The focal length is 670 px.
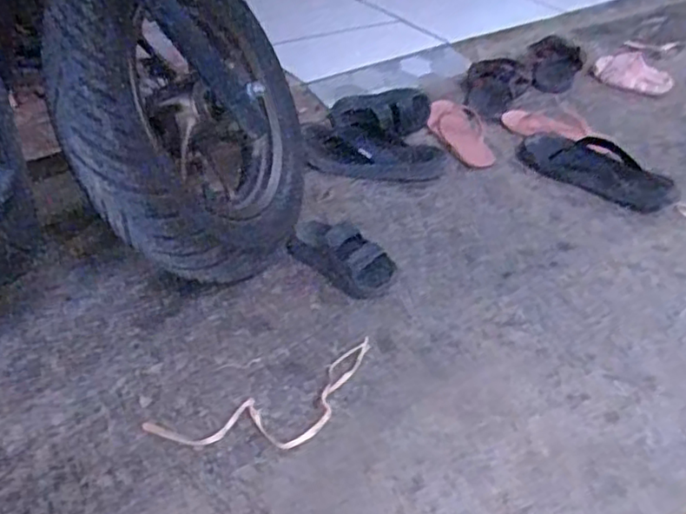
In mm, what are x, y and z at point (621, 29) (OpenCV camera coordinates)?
(771, -629, 1861)

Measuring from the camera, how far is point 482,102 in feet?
4.73

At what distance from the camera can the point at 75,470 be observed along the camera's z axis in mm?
748

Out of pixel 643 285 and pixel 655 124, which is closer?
pixel 643 285

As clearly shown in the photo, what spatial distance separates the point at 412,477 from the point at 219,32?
0.71 metres

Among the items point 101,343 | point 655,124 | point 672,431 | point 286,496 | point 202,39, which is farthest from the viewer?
point 655,124

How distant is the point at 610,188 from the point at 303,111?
63.8 cm

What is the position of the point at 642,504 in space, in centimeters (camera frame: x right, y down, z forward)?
(32.2, 26.7, 72.4)

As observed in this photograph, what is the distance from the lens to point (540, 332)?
0.93 meters

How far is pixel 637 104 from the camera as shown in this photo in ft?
4.83

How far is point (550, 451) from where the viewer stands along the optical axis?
77.9 cm

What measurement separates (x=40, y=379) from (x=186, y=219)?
11.32 inches

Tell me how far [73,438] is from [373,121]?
0.81 m

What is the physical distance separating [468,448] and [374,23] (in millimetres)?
1321

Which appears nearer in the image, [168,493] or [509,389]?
[168,493]

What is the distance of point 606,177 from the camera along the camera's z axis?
1.25 meters

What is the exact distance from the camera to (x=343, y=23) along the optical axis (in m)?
1.83

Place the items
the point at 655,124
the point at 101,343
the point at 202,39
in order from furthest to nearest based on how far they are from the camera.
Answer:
the point at 655,124 > the point at 202,39 > the point at 101,343

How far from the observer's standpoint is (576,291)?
1002 millimetres

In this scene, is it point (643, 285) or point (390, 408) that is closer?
point (390, 408)

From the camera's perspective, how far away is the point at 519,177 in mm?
1268

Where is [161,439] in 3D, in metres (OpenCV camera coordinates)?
(-0.211, 0.213, 0.782)

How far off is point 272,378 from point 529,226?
0.54 metres
